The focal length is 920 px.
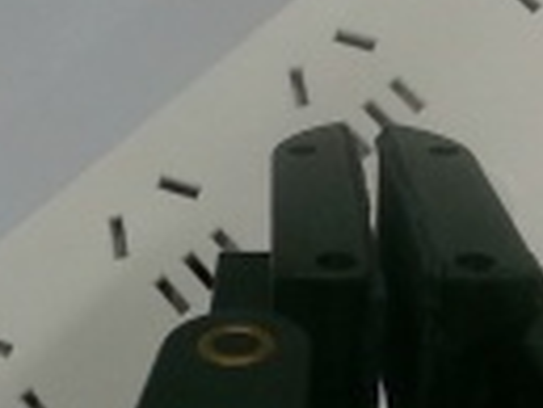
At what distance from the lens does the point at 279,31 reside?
170 mm

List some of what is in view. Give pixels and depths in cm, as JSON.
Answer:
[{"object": "strip", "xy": [456, 82], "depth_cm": 16.5}]

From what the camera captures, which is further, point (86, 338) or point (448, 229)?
point (86, 338)

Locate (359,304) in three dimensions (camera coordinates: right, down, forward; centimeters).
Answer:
(0.8, 0.9, 8.4)

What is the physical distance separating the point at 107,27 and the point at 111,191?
0.061m

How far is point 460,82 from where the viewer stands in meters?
0.164

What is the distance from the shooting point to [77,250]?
0.524 feet

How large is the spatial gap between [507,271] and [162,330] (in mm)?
83

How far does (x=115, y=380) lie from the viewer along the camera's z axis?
152 millimetres

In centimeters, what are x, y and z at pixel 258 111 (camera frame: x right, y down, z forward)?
(-0.2, -1.6, 16.5)

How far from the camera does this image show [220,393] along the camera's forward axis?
70 millimetres

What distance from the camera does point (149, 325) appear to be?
0.508 feet

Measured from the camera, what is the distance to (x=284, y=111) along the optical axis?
0.542ft

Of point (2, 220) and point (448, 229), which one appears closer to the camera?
point (448, 229)

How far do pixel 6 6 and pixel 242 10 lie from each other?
0.054 meters

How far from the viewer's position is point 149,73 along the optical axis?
205 millimetres

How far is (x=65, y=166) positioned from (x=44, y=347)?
0.180 feet
